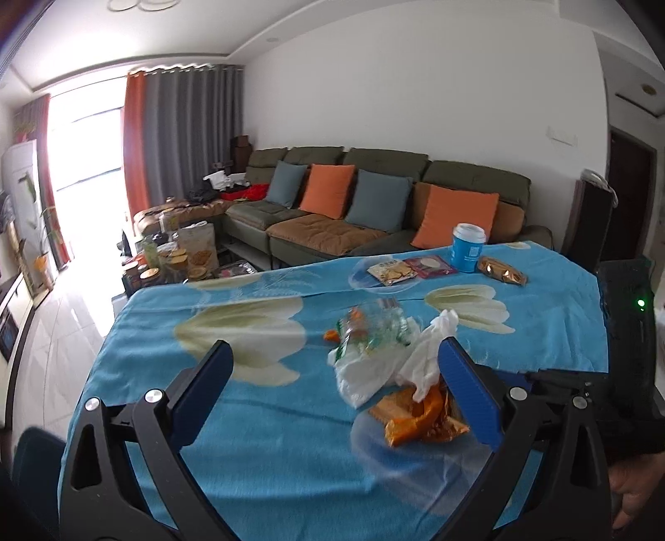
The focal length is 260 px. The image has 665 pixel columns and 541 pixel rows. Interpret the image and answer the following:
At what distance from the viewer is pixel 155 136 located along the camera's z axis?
2.52 m

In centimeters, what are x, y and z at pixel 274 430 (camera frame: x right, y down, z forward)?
(-4.6, 12.4, 16.7)

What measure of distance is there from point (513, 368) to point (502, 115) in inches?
70.86

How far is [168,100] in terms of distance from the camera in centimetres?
243.6

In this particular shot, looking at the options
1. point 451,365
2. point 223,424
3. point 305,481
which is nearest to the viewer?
point 451,365

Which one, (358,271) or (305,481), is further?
(358,271)

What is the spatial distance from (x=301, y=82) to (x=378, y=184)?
186.8 centimetres

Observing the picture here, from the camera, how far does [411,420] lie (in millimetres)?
165

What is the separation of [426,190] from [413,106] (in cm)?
82.6

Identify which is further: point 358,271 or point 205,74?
point 205,74

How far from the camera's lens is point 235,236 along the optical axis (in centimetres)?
215.1

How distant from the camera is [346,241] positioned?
1377mm

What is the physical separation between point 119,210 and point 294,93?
114.00 inches

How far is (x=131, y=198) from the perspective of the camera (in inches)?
101.73

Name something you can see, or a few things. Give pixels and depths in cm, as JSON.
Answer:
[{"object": "tablecloth", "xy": [258, 437], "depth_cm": 15.8}]

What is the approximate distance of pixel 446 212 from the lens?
1.32 m

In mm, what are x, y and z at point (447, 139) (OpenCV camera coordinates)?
(839, -966, 1577)

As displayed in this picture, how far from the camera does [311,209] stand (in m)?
1.99
